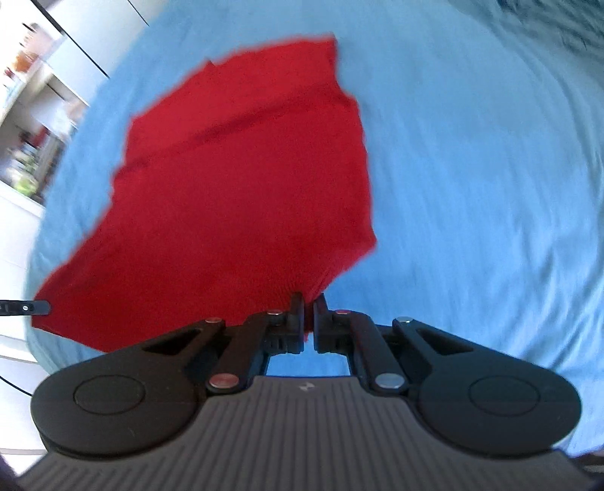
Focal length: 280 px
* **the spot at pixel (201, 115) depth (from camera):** 42 cm
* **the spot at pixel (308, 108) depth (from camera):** 36 cm
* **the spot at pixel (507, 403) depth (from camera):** 4 cm
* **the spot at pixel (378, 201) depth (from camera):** 29 cm
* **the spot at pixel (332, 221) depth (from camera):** 29 cm
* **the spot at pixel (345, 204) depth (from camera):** 29 cm
